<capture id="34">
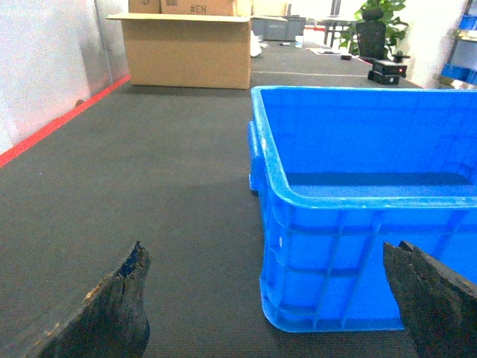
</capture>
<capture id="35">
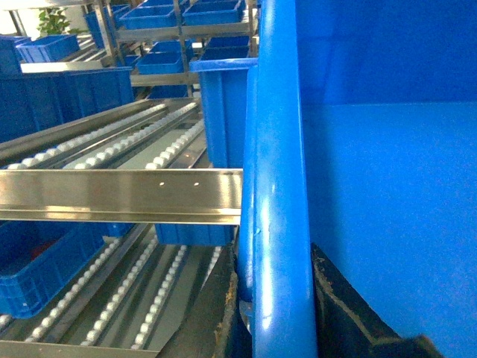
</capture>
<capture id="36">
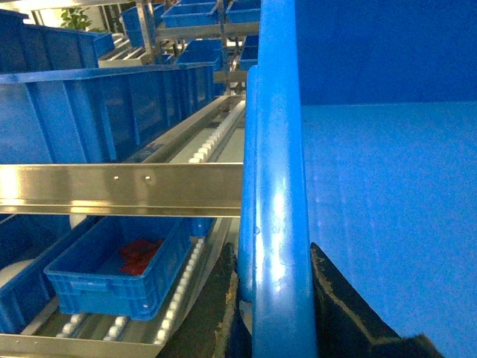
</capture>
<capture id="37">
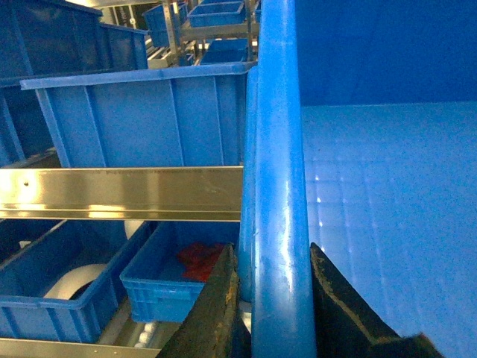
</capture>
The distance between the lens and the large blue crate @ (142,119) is 46.9 cm.
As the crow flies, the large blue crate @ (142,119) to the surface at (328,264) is 44.7 cm.
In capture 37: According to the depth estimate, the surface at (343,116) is 28.9 cm from the camera.
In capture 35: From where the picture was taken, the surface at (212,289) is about 7.2 cm away.
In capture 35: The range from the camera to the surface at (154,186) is 52.5 cm.
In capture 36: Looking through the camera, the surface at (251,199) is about 9.1 cm away.
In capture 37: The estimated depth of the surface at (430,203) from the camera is 24.9 cm.
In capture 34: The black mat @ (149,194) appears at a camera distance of 51.6 cm.
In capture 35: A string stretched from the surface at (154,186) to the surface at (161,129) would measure 45.3 cm.
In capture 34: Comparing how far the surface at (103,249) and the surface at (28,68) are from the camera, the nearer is the surface at (103,249).
